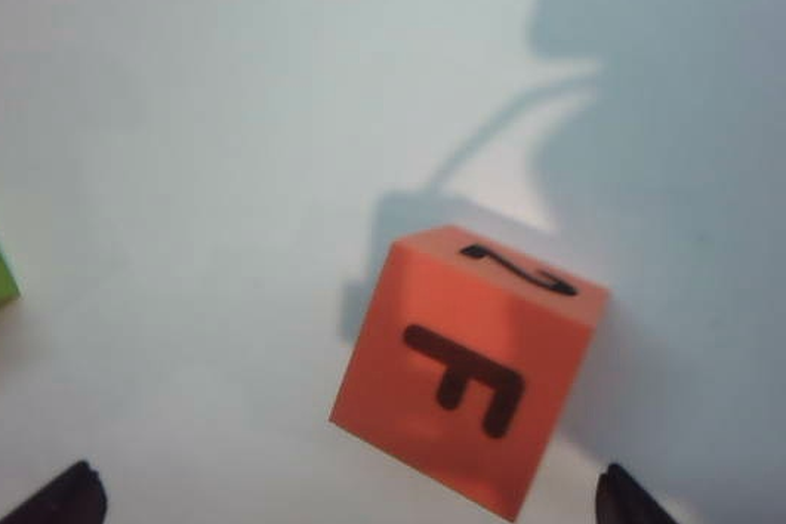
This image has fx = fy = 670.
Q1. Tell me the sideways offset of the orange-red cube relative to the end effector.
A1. Right: 0.020 m.

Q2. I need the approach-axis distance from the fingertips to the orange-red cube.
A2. 0.053 m.

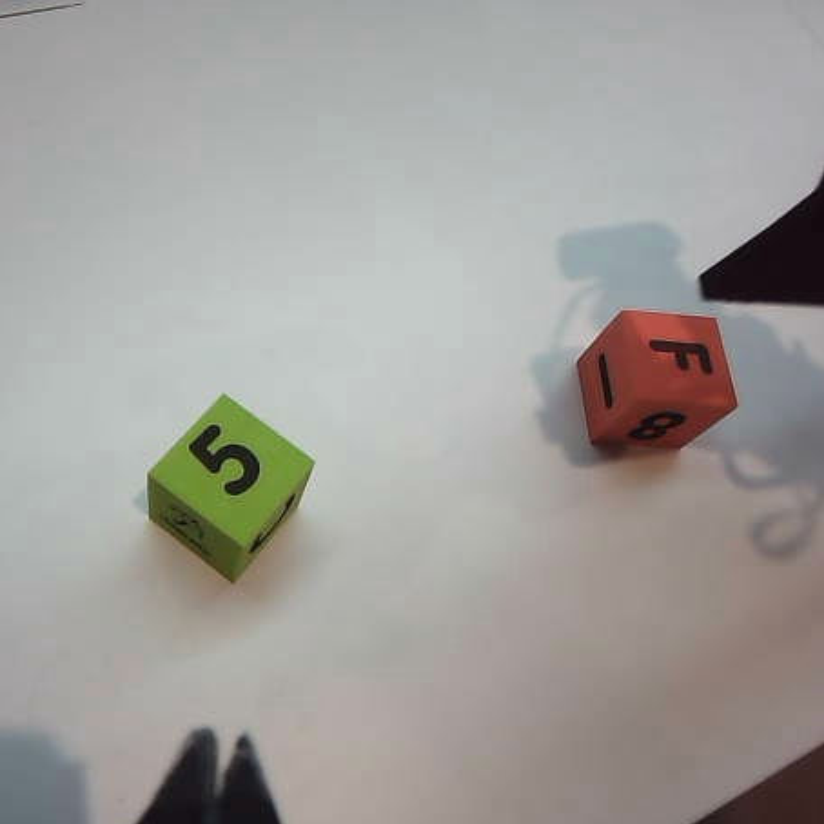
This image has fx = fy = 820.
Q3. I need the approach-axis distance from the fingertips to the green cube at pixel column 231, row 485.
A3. 0.222 m.

